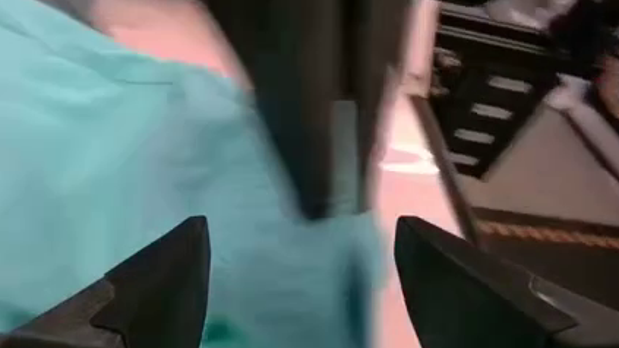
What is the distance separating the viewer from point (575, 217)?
2.04 meters

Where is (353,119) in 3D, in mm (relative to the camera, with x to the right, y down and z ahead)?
(10, -14, 118)

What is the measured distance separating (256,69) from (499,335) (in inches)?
3.20

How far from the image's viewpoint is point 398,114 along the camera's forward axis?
448 millimetres

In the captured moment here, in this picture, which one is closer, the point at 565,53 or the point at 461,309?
the point at 461,309

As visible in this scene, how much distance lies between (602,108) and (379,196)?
2.68 m

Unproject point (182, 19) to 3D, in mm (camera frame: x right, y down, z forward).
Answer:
(-130, -158, 467)

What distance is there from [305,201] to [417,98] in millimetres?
381

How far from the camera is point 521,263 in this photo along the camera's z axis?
1.74 m

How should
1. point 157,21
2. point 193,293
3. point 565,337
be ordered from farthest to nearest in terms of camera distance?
point 157,21, point 193,293, point 565,337

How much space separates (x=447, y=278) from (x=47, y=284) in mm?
215

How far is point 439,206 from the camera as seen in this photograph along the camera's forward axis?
371mm

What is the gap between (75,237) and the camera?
0.817ft

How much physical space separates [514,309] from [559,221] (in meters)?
2.15

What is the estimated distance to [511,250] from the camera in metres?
1.77

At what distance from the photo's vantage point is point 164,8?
47.4cm

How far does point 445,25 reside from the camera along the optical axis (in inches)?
22.71

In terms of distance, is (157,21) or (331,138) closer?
(331,138)

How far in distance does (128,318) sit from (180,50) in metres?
0.40

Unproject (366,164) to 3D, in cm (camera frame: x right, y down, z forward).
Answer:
(1.4, -0.2, 12.1)

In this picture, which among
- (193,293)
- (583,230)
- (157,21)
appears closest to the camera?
(193,293)

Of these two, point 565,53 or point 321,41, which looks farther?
point 565,53

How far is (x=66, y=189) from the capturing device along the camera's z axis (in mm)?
265
